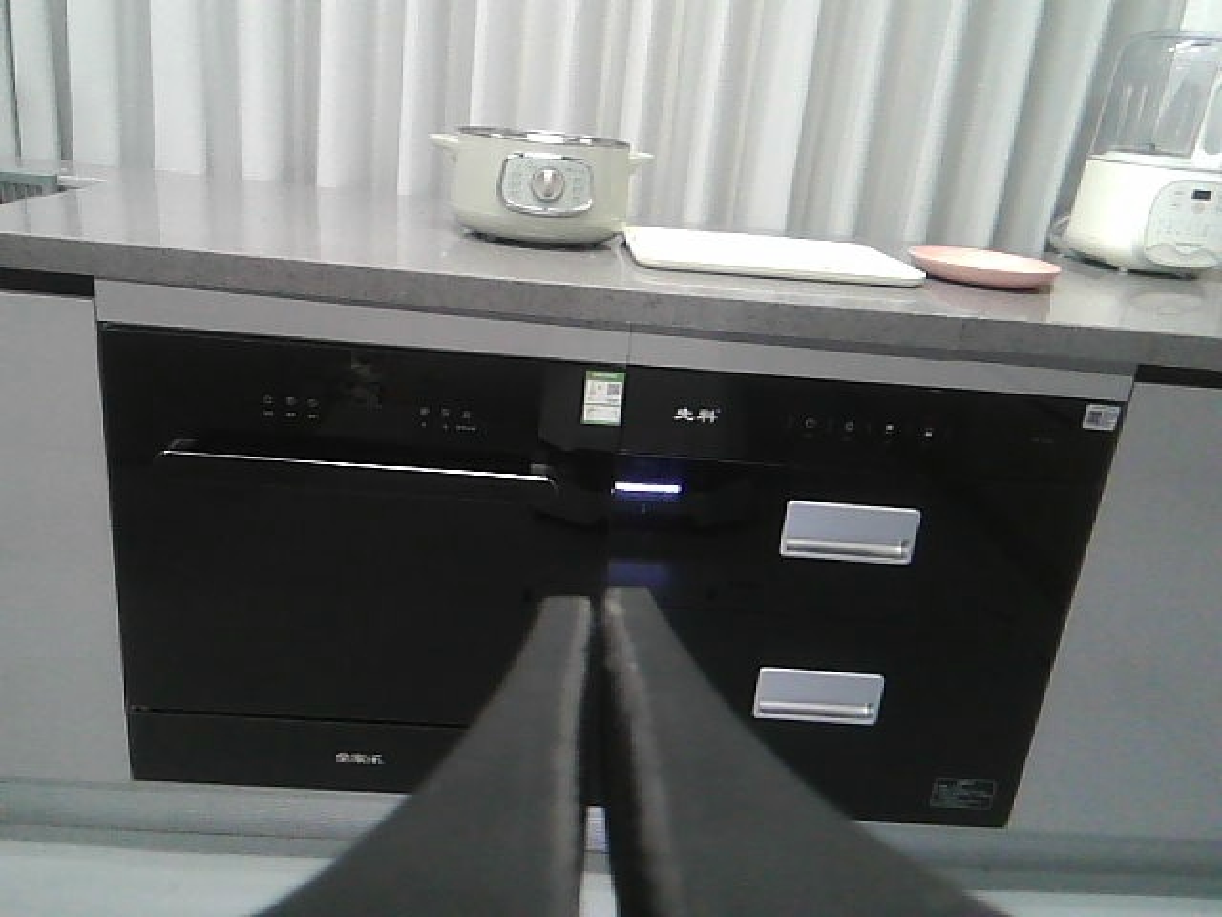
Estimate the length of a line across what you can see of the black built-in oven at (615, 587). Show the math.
Actual size ≈ 115.6 cm
Edges: (116, 551), (1062, 621)
Size in pixels = √((1062 - 116)² + (621 - 551)²) = 949 px
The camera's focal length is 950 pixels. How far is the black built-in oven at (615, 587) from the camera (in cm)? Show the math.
Depth = focal length · actual size / size in pixels = 950 · 115.6 / 949 = 115.7 cm
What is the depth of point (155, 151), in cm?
158.6
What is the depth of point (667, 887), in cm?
6.1
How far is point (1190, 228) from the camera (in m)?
1.391
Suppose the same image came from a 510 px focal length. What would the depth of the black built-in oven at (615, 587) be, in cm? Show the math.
Depth = focal length · actual size / size in pixels = 510 · 115.6 / 949 = 62.1 cm
